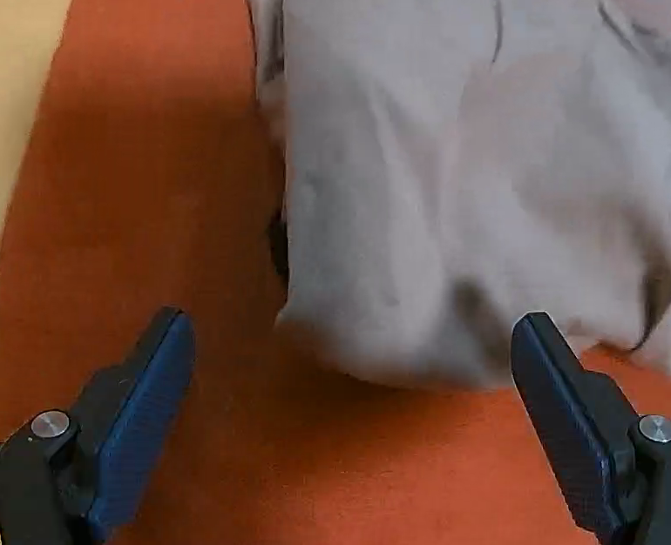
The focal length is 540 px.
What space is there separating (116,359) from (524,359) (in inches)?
3.76

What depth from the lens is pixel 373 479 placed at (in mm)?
140

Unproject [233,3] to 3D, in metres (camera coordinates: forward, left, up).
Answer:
(0.192, 0.042, 0.106)

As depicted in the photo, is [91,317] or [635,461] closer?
[635,461]

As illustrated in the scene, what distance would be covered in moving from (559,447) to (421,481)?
64mm

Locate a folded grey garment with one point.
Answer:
(525, 161)

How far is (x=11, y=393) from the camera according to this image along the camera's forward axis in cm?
11.1

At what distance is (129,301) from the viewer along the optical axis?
0.436ft

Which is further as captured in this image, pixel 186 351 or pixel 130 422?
pixel 186 351

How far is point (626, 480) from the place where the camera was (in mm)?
69

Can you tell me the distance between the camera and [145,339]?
0.335 ft

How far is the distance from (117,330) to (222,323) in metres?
0.03

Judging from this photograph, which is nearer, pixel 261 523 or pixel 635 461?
pixel 635 461

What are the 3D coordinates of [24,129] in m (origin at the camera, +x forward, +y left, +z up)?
(0.136, 0.092, 0.039)

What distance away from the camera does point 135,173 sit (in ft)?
0.48

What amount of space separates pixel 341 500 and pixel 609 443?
0.265ft

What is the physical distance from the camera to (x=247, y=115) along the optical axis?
0.17 m

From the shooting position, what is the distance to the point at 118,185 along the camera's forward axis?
0.471 ft
